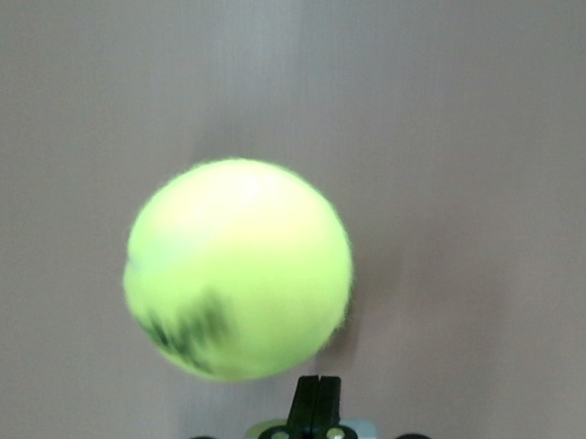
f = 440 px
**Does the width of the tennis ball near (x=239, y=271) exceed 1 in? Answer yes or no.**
Yes

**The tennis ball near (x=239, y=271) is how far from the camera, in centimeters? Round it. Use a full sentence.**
Relative to the camera, the tennis ball near (x=239, y=271) sits at a depth of 11 cm.

